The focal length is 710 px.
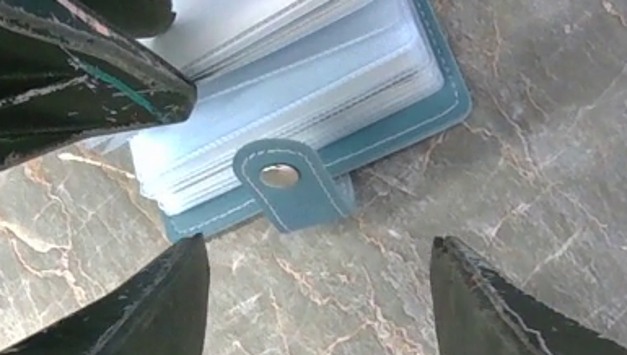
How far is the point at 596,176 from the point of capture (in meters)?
0.183

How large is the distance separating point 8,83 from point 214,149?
61 millimetres

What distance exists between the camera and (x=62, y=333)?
94 millimetres

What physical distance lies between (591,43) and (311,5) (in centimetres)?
7.6

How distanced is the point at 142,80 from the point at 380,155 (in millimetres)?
70

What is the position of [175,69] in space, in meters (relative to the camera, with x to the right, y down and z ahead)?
(-0.035, -0.027, 0.177)

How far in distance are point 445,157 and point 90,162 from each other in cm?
12.5

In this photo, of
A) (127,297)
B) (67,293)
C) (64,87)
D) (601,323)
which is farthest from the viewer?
(67,293)

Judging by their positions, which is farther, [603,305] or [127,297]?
[603,305]

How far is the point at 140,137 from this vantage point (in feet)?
0.692

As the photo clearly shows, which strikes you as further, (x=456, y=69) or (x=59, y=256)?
(x=59, y=256)

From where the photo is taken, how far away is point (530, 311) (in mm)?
99

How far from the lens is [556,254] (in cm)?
18.5

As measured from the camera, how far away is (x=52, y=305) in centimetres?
24.8

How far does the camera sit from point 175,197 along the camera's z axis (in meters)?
0.207

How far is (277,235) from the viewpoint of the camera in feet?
0.712

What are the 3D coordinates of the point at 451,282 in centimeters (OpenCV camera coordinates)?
(2.5, 1.9, 12.7)

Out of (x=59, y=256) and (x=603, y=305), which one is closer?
(x=603, y=305)

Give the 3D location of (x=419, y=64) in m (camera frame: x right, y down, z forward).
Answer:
(0.028, -0.030, 0.184)

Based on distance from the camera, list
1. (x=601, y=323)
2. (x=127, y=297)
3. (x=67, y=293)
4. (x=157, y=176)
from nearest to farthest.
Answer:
1. (x=127, y=297)
2. (x=601, y=323)
3. (x=157, y=176)
4. (x=67, y=293)

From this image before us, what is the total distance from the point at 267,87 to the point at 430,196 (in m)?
0.055

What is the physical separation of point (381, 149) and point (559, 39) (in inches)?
2.22

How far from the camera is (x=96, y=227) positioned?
0.798 ft
